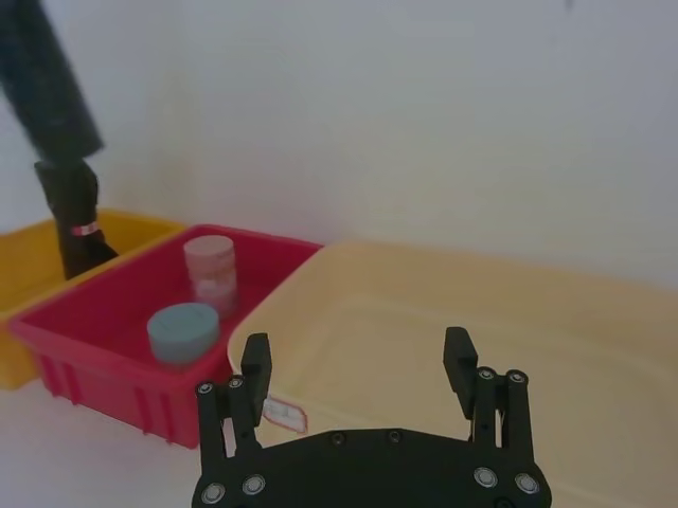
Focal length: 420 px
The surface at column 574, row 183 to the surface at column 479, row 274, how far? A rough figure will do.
12 cm
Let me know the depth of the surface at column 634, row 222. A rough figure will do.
38 cm
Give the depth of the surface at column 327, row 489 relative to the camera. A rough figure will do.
10 cm
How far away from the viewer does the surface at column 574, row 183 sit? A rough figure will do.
38 cm
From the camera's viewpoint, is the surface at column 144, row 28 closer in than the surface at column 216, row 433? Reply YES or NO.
NO
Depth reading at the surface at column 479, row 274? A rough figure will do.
43 cm
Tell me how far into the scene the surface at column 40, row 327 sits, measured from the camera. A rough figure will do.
34 cm
